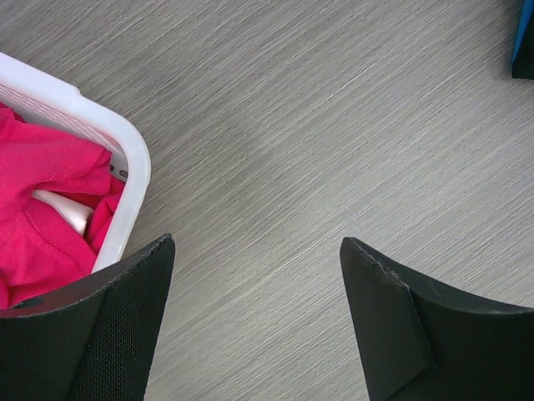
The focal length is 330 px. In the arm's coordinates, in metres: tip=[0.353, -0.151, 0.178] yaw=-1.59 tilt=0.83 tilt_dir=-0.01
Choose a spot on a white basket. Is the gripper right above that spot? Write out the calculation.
White basket: pixel (47, 100)
Where the gripper would land: (263, 213)
Error right in the image ≈ -0.132 m
Error up in the image ≈ 0.077 m
Image right, in the arm's axes = (cos(yaw), sin(yaw)) = (cos(-1.59), sin(-1.59)) = (-0.019, -1.000)
Image up, in the arm's axes = (-sin(yaw), cos(yaw)) = (1.000, -0.019)
Move = error right × image right + error up × image up = -0.132 × (-0.019, -1.000) + 0.077 × (1.000, -0.019) = (0.080, 0.131) m
Goal = tip + move = (0.353, -0.151) + (0.080, 0.131) = (0.433, -0.020) m
Distance to move = √(0.080² + 0.131²) = 0.153 m
Lined up (within 0.02 m)? 0.153 ≥ 0.02, so no
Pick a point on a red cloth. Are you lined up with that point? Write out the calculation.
Red cloth: pixel (45, 255)
Where the gripper would land: (263, 213)
Error right in the image ≈ -0.165 m
Error up in the image ≈ -0.027 m
Image right, in the arm's axes = (cos(yaw), sin(yaw)) = (cos(-1.59), sin(-1.59)) = (-0.019, -1.000)
Image up, in the arm's axes = (-sin(yaw), cos(yaw)) = (1.000, -0.019)
Move = error right × image right + error up × image up = -0.165 × (-0.019, -1.000) + (-0.027) × (1.000, -0.019) = (-0.024, 0.166) m
Goal = tip + move = (0.353, -0.151) + (-0.024, 0.166) = (0.329, 0.015) m
Distance to move = √((-0.024)² + 0.166²) = 0.168 m
Lined up (within 0.02 m)? 0.168 ≥ 0.02, so no
